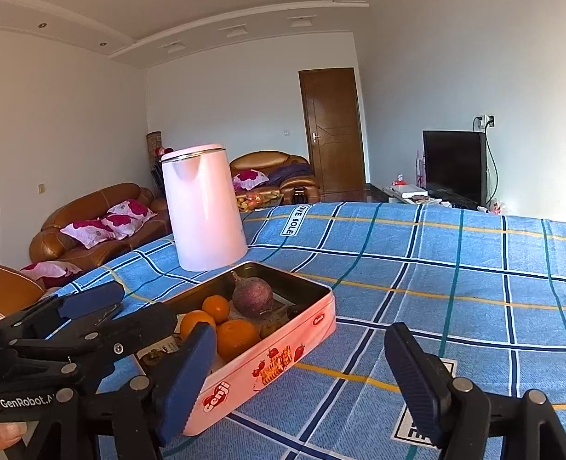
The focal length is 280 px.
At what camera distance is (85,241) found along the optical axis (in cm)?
193.4

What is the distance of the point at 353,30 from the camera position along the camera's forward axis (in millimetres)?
3618

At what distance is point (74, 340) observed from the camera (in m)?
0.091

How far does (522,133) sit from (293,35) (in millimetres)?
3917

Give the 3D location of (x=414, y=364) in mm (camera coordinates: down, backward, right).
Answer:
(46, -81, 45)

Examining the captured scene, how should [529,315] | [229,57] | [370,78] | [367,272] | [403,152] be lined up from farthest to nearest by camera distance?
[229,57], [370,78], [403,152], [367,272], [529,315]

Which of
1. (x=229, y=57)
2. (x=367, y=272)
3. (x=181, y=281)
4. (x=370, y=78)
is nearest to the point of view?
(x=367, y=272)

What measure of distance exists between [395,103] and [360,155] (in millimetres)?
1613

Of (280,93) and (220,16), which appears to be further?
(280,93)

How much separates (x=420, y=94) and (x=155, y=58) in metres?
3.946

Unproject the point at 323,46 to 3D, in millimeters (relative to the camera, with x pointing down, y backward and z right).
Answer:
(-2959, -3810, 595)

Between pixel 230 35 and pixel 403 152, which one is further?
pixel 230 35

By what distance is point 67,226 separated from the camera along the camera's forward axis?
2.009m

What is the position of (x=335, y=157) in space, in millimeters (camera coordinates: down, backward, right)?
(-1178, -4433, 844)

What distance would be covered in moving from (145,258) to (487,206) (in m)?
1.695

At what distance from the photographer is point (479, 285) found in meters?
0.306

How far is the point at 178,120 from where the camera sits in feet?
13.642

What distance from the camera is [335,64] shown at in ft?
12.857

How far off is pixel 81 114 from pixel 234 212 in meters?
3.554

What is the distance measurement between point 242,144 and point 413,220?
13.610ft

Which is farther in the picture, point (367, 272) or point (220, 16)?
point (220, 16)

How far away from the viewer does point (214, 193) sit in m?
0.472

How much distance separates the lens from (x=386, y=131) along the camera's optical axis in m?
3.301
